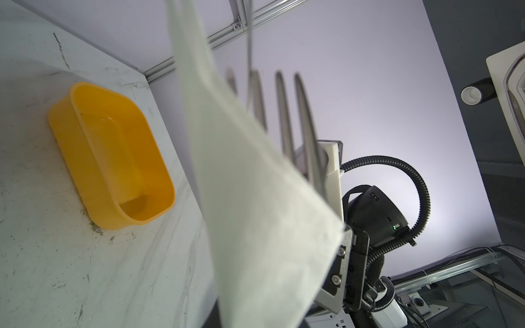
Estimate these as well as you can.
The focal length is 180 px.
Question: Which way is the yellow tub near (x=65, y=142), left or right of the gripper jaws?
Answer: Left

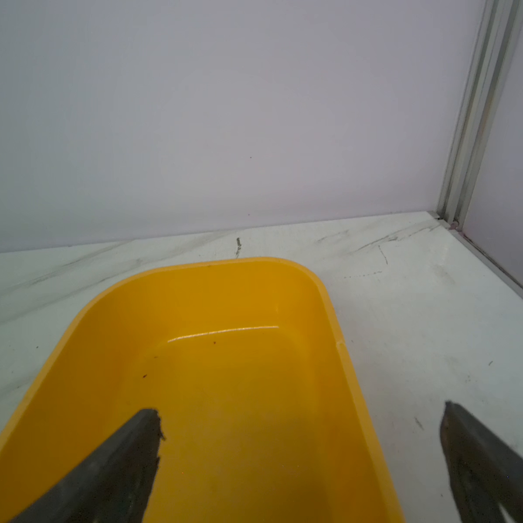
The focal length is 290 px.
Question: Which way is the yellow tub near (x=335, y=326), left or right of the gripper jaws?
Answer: Right

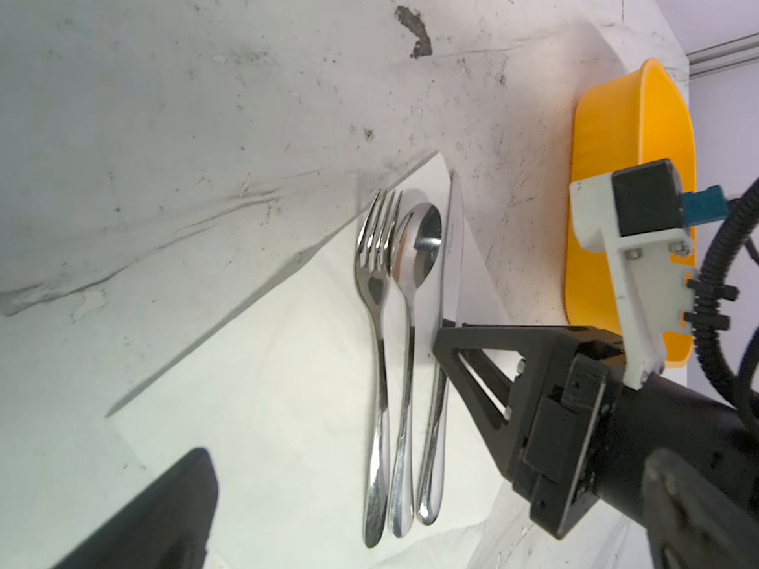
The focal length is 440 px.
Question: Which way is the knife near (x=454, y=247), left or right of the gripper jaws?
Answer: Right

